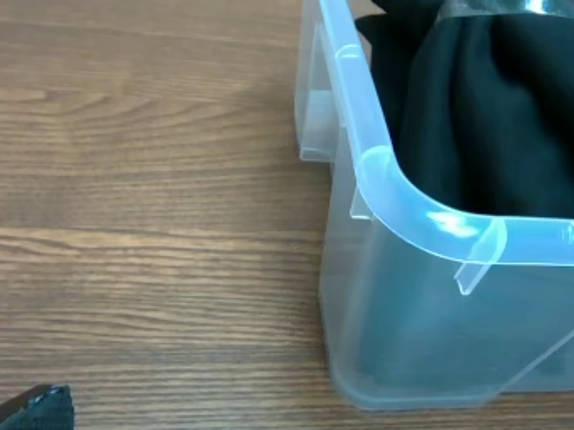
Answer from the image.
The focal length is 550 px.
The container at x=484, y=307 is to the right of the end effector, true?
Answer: Yes
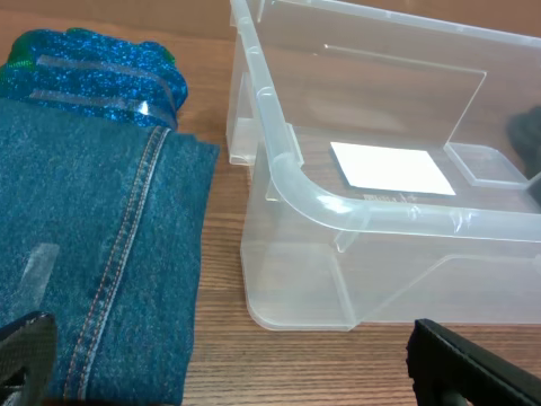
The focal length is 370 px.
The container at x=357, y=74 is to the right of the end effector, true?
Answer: Yes
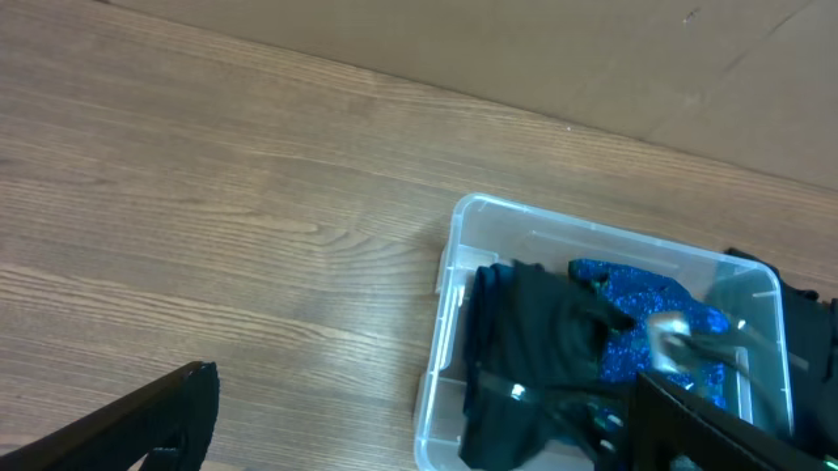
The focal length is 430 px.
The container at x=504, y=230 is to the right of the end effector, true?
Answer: Yes
